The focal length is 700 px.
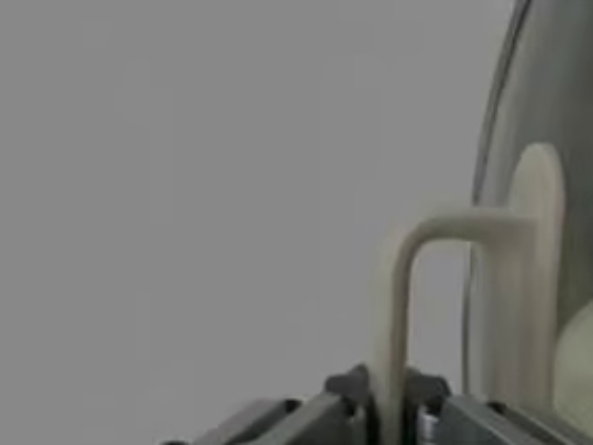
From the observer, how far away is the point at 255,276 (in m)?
0.53

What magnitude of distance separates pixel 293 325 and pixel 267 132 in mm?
144

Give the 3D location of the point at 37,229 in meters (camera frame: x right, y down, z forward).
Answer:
(-0.188, 0.005, 0.528)

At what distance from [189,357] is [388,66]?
0.26 metres

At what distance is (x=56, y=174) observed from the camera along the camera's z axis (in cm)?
52.7

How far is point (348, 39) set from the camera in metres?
0.51

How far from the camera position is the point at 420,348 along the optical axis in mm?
526

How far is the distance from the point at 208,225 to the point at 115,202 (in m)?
0.07

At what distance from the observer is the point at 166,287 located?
52.7 centimetres

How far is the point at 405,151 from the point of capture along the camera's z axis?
51.6cm

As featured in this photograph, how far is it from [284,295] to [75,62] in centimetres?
22.9

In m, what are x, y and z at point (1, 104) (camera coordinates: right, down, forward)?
(-0.214, -0.086, 0.527)

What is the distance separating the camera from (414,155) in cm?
51.6

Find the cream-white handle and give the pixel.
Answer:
(530, 295)

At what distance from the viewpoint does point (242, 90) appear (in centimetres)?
51.8
